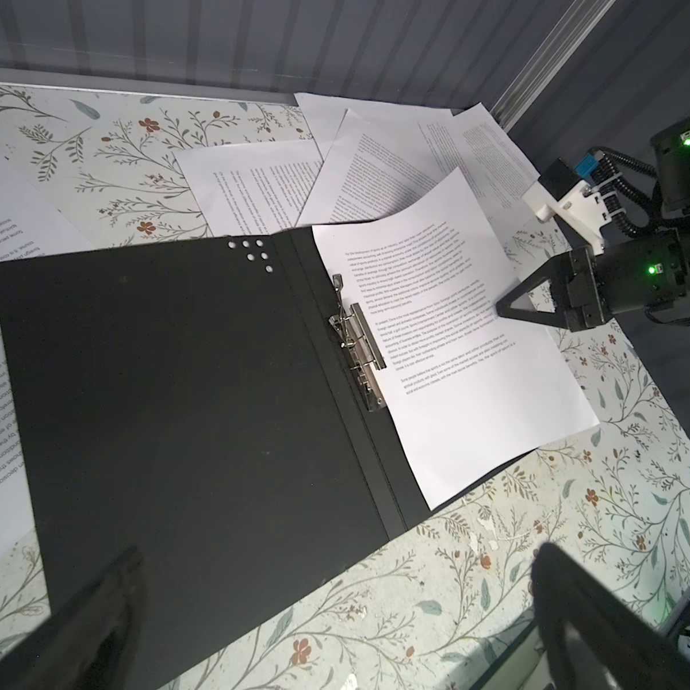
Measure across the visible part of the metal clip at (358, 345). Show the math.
Real size: about 12.8 cm
Endpoints: (334, 289), (384, 406)
Apparent size = sqrt((384 - 334)^2 + (406 - 289)^2) = 127 px
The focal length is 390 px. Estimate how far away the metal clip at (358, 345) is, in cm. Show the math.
Distance from the camera = focal length * real size / apparent size = 390 * 12.8 / 127 = 39.3 cm
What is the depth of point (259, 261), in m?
0.40
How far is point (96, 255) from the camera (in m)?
0.34
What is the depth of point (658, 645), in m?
0.06
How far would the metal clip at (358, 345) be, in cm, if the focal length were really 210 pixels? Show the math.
Distance from the camera = focal length * real size / apparent size = 210 * 12.8 / 127 = 21.2 cm
